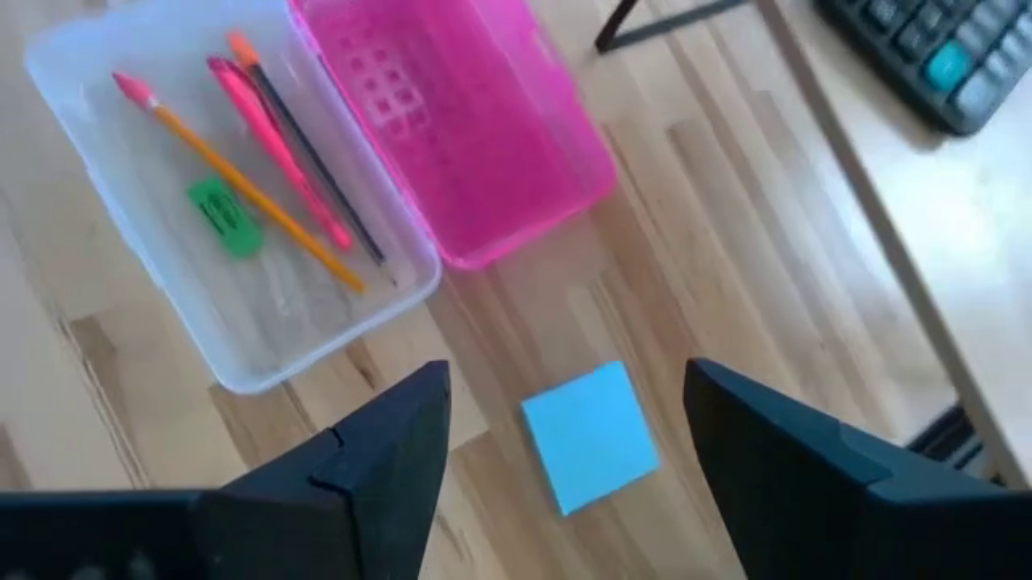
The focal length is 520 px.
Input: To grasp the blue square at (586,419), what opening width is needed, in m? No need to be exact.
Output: 0.08 m
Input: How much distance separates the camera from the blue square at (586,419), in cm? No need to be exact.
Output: 35 cm
